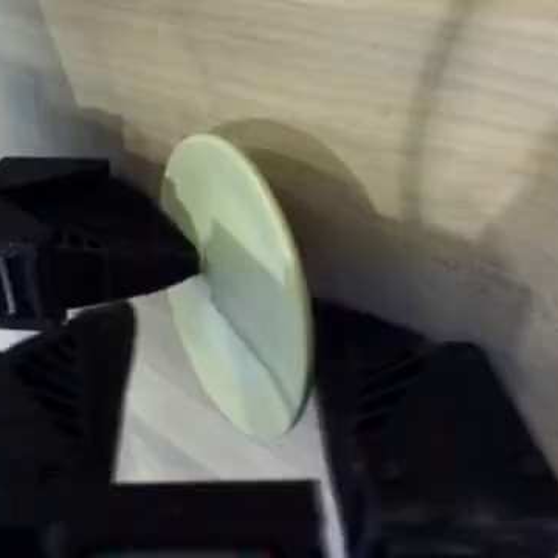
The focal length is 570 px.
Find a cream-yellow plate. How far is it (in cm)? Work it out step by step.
Position in the image: (241, 307)
Edges: (195, 135), (275, 436)
Size in pixels = sqrt((275 - 195)^2 + (436 - 135)^2) = 311 px
Actual size: about 11.1 cm
Distance from the camera = focal length * actual size / size in pixels = 570 * 11.1 / 311 = 20.3 cm
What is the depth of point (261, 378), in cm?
20.6
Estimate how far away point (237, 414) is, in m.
0.228
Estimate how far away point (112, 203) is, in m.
0.248
